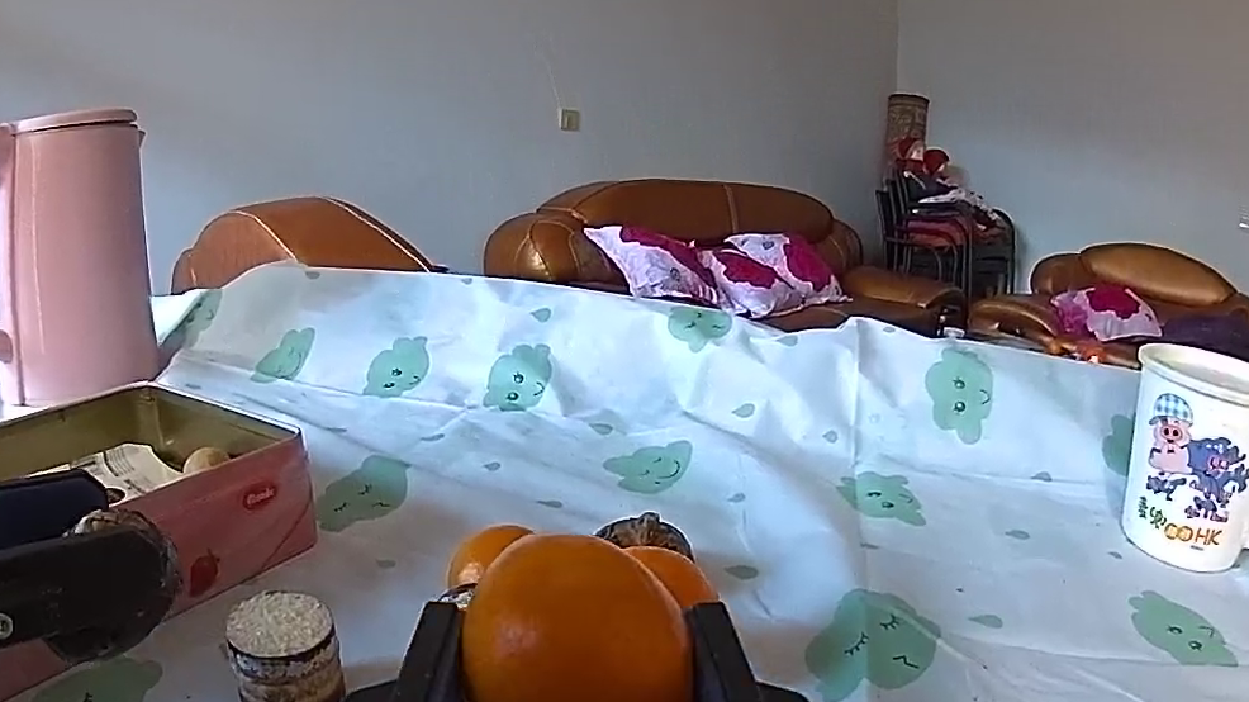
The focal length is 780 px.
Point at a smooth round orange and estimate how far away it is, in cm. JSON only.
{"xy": [575, 658], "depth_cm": 9.8}
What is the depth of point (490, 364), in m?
0.522
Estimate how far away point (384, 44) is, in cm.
251.0
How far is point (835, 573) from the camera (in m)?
0.282
